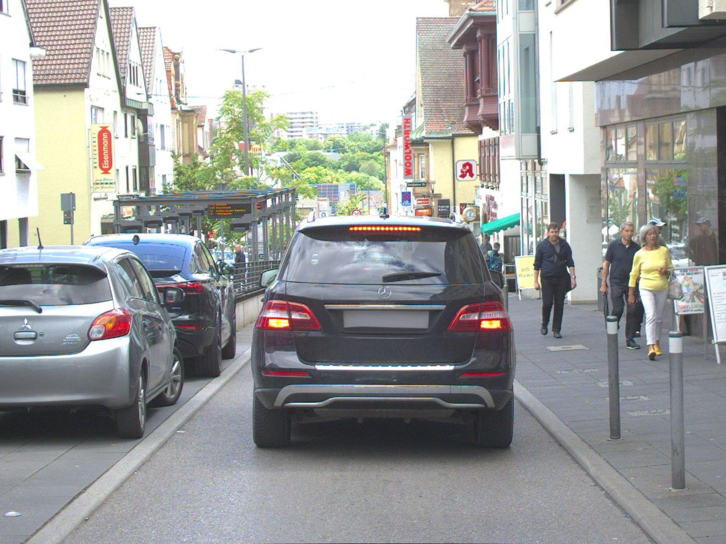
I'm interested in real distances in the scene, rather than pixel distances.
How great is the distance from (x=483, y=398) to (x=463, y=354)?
0.34 m

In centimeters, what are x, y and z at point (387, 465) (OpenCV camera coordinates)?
(17, 135, 1092)

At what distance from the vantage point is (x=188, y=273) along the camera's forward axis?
16.9 metres

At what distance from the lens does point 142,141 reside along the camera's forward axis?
79.8m

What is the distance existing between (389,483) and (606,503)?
4.77ft

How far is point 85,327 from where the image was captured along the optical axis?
11533 millimetres

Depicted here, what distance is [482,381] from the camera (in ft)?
34.7

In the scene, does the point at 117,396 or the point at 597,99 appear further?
the point at 597,99

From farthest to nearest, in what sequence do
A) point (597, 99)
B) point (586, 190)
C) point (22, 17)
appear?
point (22, 17) → point (586, 190) → point (597, 99)

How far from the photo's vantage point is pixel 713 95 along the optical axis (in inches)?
799

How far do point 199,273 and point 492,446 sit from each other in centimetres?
650

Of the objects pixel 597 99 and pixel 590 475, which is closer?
pixel 590 475

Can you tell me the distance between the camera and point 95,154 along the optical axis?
67.2 metres

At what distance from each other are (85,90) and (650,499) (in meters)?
60.0

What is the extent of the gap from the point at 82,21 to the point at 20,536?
6382cm

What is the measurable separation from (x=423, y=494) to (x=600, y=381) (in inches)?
288

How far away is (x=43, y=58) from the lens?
181ft

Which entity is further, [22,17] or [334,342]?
[22,17]

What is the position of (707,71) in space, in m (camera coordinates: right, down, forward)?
(4.62, -2.68, 20.80)

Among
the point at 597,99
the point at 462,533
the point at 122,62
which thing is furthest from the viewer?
the point at 122,62

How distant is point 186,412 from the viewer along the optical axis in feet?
46.0

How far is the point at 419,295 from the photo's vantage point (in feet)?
35.1

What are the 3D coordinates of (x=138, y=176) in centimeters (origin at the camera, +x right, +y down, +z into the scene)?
(-1126, -477, 7803)
